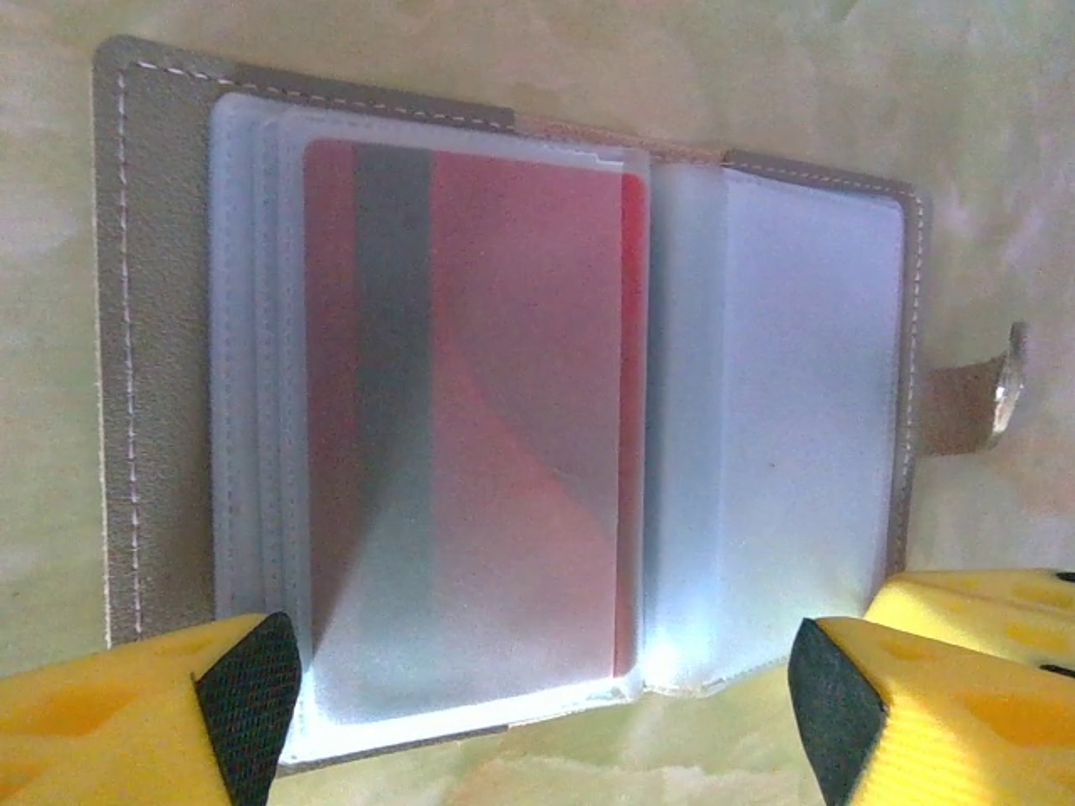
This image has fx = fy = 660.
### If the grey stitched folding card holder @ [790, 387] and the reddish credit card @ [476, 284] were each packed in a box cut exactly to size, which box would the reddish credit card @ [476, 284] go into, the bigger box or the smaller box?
the smaller box

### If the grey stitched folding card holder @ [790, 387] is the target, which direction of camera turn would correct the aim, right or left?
right

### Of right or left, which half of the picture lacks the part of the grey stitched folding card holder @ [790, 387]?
left

